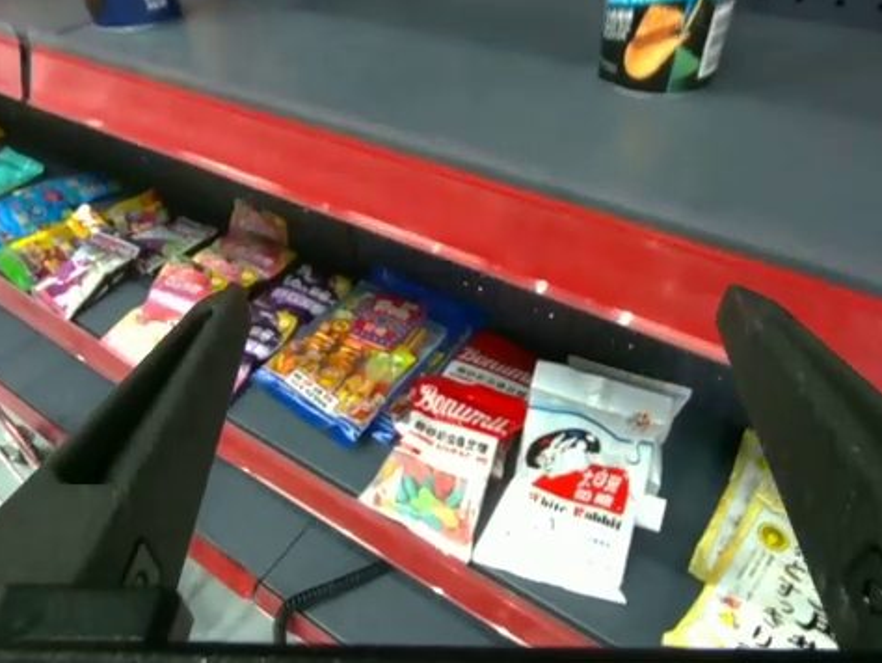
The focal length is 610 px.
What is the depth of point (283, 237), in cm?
93.6
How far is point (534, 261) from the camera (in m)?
0.279
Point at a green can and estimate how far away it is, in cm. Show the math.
Pixel: (665, 36)
Endpoints: (601, 42), (722, 42)
Size in the image = 722 - 601 = 121 px
Real size ~ 6.1 cm
Depth = focal length * real size / size in the image = 610 * 6.1 / 121 = 30.8 cm
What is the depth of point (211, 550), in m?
1.009
